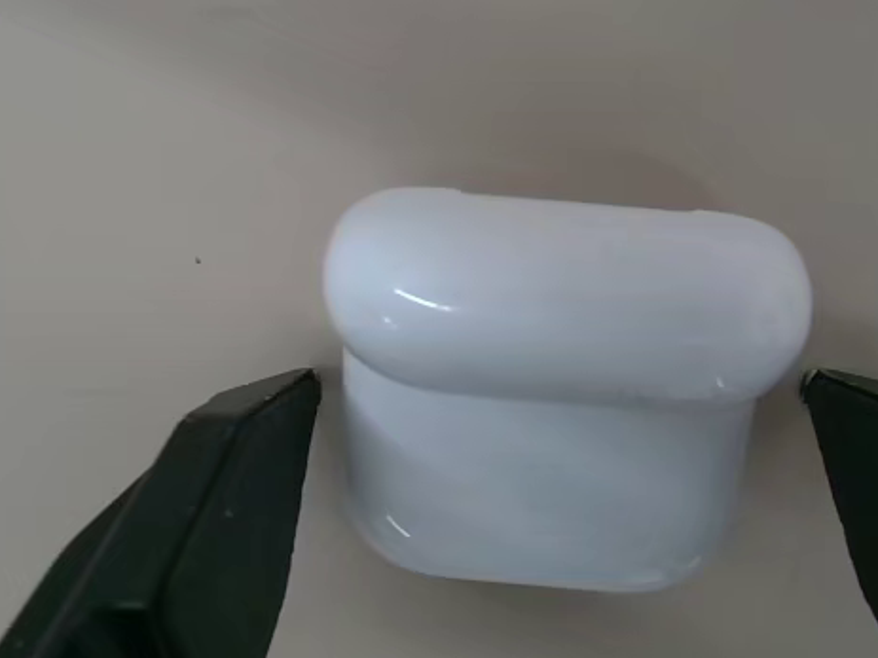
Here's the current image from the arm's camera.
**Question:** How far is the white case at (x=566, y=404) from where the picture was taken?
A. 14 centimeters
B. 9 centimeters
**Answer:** B.

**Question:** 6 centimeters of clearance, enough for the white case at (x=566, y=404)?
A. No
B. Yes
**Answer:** B.

